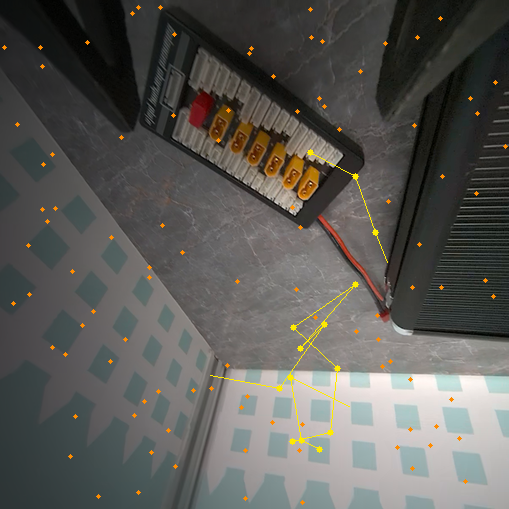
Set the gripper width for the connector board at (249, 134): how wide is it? 6.9 cm
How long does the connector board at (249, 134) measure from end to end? 14.3 cm
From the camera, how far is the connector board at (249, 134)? 18.4 cm
